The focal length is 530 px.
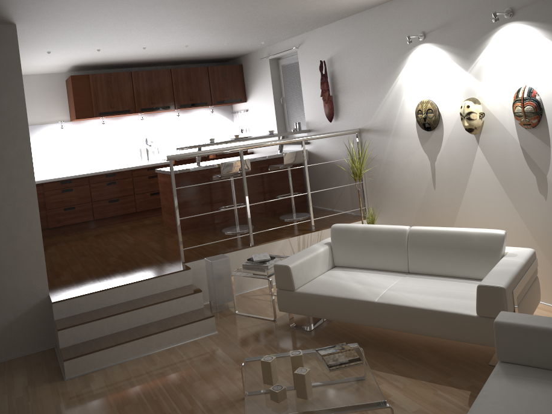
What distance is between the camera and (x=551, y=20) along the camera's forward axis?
381 centimetres

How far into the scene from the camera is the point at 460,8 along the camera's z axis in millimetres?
4489

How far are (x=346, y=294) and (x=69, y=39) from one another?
12.3 feet

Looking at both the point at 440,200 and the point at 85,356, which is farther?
the point at 440,200

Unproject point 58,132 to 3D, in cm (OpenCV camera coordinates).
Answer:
(-331, -112, 789)

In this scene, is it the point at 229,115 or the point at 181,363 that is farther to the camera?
the point at 229,115

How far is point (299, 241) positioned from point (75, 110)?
12.8 ft

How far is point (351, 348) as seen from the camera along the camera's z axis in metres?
3.39

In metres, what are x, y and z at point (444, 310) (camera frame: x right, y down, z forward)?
(1.10, 0.66, 3.60)

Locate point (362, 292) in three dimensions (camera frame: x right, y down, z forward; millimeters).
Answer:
(636, 618, 4049)

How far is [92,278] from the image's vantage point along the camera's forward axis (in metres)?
5.06

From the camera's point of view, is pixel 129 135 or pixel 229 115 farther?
pixel 229 115

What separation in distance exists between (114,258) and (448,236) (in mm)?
3457

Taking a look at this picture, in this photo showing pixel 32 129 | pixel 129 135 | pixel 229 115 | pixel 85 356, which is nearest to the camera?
pixel 85 356

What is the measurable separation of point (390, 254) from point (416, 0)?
2454 millimetres

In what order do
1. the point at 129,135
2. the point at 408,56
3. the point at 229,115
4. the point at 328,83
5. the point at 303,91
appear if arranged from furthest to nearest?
the point at 229,115 > the point at 129,135 > the point at 303,91 > the point at 328,83 > the point at 408,56

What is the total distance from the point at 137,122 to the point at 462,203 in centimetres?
543

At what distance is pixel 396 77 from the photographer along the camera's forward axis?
5389 mm

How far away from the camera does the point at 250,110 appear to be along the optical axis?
8.54 meters

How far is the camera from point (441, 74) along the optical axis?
4850mm

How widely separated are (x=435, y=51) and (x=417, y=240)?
1.84 m

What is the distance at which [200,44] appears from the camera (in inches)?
261
